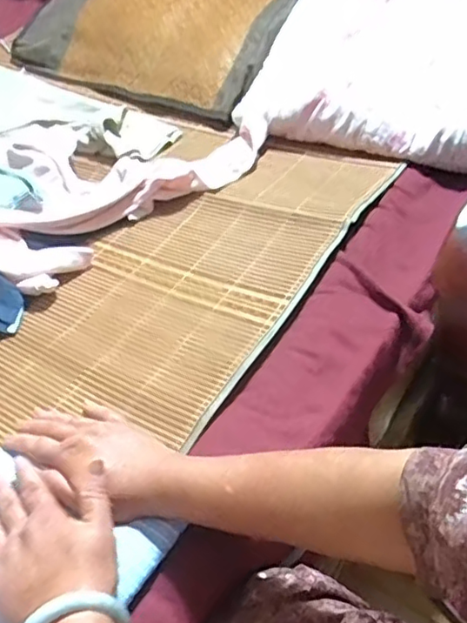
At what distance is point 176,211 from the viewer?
85.5 centimetres

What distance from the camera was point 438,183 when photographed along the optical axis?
0.81m

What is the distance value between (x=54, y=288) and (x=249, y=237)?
0.817ft

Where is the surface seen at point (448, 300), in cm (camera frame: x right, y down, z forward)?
(20.7, -1.0, 57.1)

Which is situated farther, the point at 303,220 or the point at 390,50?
the point at 390,50

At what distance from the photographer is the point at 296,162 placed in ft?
2.96

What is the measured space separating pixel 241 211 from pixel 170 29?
0.50 m

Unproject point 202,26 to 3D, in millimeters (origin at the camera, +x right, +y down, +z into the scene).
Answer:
(-54, -500, 1099)

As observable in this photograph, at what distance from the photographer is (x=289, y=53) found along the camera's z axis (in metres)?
0.96

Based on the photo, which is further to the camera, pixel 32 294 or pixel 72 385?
pixel 32 294

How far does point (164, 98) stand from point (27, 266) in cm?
46.2

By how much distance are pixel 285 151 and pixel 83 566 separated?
2.231ft

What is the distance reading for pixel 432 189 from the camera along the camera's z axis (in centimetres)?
79.8

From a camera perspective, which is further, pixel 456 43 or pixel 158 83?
pixel 158 83

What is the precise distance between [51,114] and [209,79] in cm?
29.8

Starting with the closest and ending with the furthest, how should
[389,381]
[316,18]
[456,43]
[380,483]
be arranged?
[380,483], [389,381], [456,43], [316,18]

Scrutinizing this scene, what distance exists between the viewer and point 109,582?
0.43m

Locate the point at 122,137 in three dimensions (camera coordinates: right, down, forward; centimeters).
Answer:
(-18.5, -28.9, 103.7)

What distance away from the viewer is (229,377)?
61.5 centimetres

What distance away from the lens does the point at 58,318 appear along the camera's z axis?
0.73 meters

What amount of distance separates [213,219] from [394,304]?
0.28m

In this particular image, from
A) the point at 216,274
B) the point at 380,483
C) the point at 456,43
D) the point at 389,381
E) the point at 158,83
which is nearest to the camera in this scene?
the point at 380,483

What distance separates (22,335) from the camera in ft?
2.34
